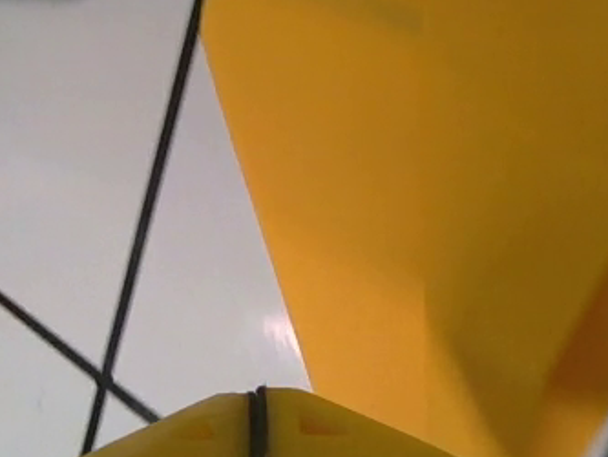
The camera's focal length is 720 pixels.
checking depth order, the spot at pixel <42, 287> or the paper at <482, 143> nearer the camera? the paper at <482, 143>
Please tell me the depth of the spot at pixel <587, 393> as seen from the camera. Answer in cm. 11.6 centimetres
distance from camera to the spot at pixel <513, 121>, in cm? 11.5 centimetres
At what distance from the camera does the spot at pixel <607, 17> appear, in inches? 4.2 inches
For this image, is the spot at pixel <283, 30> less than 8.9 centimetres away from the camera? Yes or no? no
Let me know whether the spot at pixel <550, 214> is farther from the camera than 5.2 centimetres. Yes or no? yes
